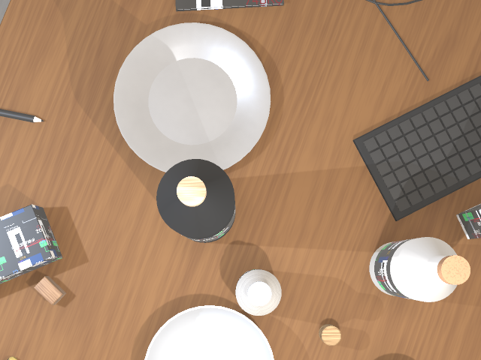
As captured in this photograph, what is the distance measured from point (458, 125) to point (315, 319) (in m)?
0.341

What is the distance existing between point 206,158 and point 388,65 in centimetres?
29.8

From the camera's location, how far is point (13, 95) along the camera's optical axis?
1115 mm

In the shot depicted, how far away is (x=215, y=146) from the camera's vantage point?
1099 mm

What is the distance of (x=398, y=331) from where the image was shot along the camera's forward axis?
1.079 metres

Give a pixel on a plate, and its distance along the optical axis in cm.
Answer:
(192,97), 111.1 cm

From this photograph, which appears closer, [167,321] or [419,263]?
[419,263]

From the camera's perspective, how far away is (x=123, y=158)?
110.5cm

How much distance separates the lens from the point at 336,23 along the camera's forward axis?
1.127 m

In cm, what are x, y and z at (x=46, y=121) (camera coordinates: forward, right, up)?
(111.0, -27.9, 8.4)

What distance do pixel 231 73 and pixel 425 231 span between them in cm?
35.7

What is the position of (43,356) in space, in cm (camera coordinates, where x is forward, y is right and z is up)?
(107.4, -27.4, -24.6)

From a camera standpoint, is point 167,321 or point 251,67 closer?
point 167,321

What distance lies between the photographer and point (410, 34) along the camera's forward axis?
3.693 feet

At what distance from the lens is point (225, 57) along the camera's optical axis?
1.112 m

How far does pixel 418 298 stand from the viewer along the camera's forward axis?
894mm

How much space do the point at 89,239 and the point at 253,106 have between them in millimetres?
299

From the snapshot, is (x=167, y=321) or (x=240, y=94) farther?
(x=240, y=94)
